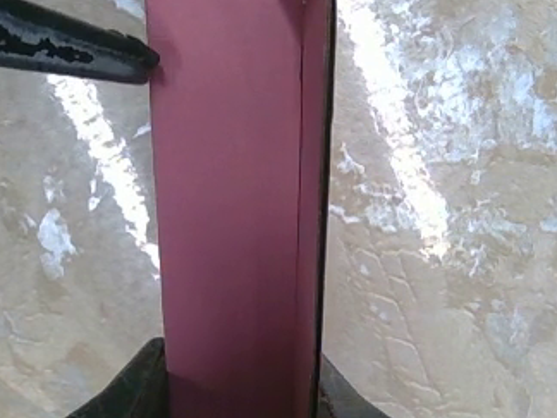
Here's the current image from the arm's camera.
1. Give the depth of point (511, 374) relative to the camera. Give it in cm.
I'd say 21.6 centimetres.
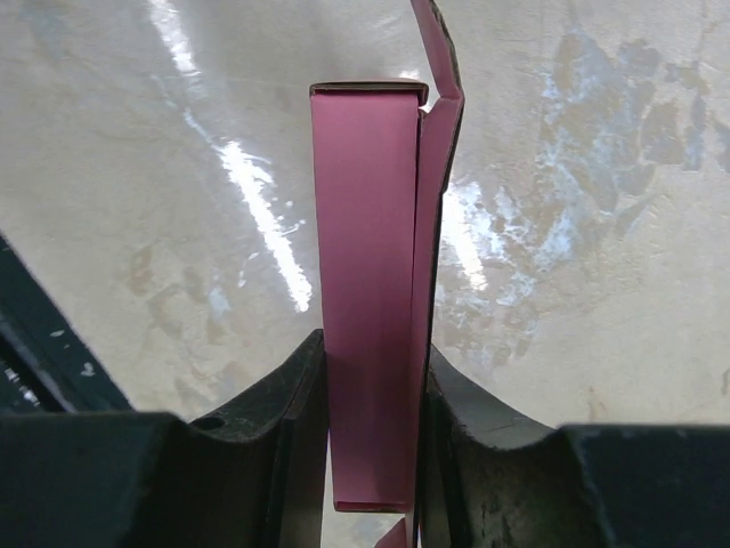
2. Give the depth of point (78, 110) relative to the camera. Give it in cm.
I'd say 18.6 centimetres.
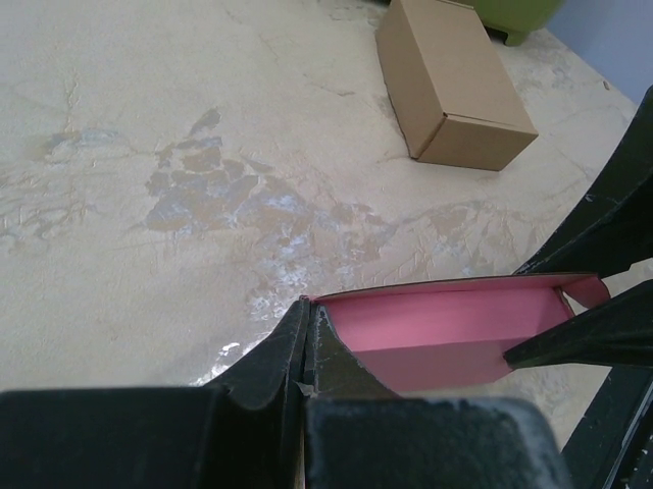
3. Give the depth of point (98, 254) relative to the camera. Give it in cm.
I'd say 22.6 centimetres.
